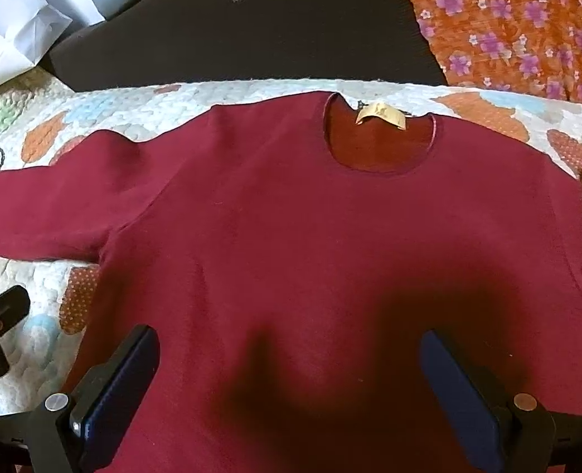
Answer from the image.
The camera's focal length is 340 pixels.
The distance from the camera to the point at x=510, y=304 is 16.9 cm.
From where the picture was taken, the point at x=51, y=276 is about 24.1 cm away.
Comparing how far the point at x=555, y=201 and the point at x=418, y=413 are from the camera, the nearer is the point at x=418, y=413.
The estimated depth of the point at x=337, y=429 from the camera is 14.5 cm.
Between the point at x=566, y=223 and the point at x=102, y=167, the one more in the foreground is the point at x=566, y=223.
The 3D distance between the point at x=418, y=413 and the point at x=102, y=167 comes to 29.7 cm.
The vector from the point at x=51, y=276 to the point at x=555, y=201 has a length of 41.6 cm.
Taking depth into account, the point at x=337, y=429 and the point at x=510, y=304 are 12.1 cm apart.
